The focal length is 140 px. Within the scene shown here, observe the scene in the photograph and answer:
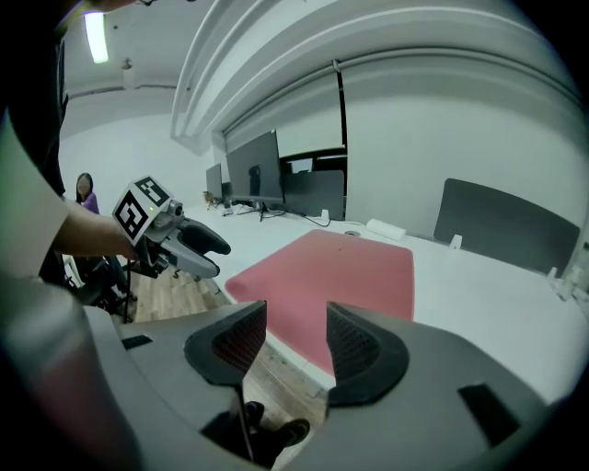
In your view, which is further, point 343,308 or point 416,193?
point 416,193

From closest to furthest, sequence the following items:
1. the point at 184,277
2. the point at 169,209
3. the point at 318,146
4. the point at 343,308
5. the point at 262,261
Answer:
the point at 343,308 → the point at 169,209 → the point at 262,261 → the point at 318,146 → the point at 184,277

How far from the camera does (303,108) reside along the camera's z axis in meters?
0.84

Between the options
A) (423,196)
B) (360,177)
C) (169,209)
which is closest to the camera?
(169,209)

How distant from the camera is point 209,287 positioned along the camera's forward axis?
129.3 centimetres

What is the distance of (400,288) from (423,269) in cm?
12.4

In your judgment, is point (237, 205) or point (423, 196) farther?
point (237, 205)

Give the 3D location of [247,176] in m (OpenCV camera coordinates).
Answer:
(-0.321, -0.377, 0.835)

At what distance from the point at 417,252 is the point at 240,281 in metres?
0.55

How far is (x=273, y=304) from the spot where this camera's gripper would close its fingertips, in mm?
187

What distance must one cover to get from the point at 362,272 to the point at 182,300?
165.3 centimetres

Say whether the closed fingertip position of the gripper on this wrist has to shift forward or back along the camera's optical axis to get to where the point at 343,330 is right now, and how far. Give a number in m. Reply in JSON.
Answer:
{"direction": "back", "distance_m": 0.032}

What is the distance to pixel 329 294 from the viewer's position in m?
0.28

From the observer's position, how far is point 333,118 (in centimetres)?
74.2

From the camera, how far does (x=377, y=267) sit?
0.34m

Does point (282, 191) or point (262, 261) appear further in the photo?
point (282, 191)

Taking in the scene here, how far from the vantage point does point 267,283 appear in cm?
32.3

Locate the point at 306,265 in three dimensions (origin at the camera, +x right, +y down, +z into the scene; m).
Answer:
(0.027, 0.088, 0.385)

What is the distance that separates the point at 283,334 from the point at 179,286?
5.888 ft

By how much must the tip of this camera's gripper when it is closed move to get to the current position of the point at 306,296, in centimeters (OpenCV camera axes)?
(2.9, 8.1, 17.5)

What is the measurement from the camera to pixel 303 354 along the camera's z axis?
172 mm

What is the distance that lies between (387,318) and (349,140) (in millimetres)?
962

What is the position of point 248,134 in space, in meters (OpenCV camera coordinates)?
(-0.556, -1.140, 1.346)

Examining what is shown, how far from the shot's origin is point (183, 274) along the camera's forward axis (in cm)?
149.2

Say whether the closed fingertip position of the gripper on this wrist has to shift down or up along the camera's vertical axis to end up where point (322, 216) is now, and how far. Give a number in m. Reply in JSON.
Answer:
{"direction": "up", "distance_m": 0.146}

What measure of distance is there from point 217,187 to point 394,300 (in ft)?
5.49

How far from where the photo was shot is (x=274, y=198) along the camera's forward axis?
28.66 inches
